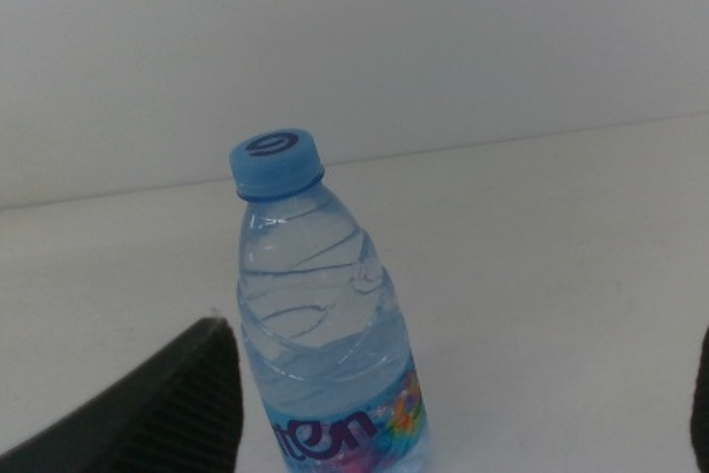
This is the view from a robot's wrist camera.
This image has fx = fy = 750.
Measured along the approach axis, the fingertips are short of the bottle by 6 inches.
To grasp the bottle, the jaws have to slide left.
